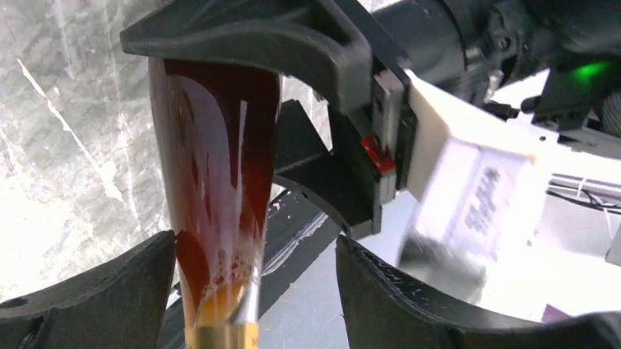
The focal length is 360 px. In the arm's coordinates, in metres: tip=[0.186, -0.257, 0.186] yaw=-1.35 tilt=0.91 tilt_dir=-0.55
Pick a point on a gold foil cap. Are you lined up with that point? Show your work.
Gold foil cap: pixel (222, 345)
Spot straight below the gripper: (113, 174)
Gap right in the image ~ -0.029 m (measured in the arm's xy plane; from this camera angle, the point appears right of the landing spot)
Gap up in the image ~ -0.027 m
Image right, in the arm's axes = (cos(yaw), sin(yaw)) = (cos(-1.35), sin(-1.35)) = (0.219, -0.976)
Image up, in the arm's axes = (-sin(yaw), cos(yaw)) = (0.976, 0.219)
Move = gap right * image right + gap up * image up = -0.029 * (0.219, -0.976) + (-0.027) * (0.976, 0.219) = (-0.033, 0.022) m
Target = tip + move = (0.186, -0.257) + (-0.033, 0.022) = (0.153, -0.235) m
Distance to move = sqrt((-0.033)**2 + 0.022**2) = 0.040 m
Lined up (within 0.02 m)? 0.040 >= 0.02, so no
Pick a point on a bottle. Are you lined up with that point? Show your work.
Bottle: pixel (215, 99)
Spot straight below the gripper: (113, 174)
Gap right in the image ~ -0.001 m
Gap up in the image ~ 0.058 m
Image right, in the arm's axes = (cos(yaw), sin(yaw)) = (cos(-1.35), sin(-1.35)) = (0.219, -0.976)
Image up, in the arm's axes = (-sin(yaw), cos(yaw)) = (0.976, 0.219)
Move = gap right * image right + gap up * image up = -0.001 * (0.219, -0.976) + 0.058 * (0.976, 0.219) = (0.056, 0.014) m
Target = tip + move = (0.186, -0.257) + (0.056, 0.014) = (0.242, -0.243) m
Distance to move = sqrt(0.056**2 + 0.014**2) = 0.058 m
Lined up (within 0.02 m)? 0.058 >= 0.02, so no
